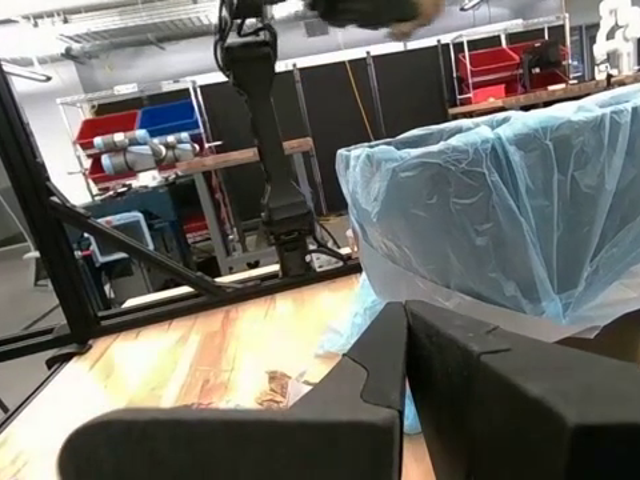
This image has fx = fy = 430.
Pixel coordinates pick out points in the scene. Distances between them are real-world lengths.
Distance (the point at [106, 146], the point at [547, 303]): 110 inches
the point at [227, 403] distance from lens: 19 inches
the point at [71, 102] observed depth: 182 inches
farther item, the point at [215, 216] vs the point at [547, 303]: the point at [215, 216]
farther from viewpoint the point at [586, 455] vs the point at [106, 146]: the point at [106, 146]
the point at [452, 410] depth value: 3 inches
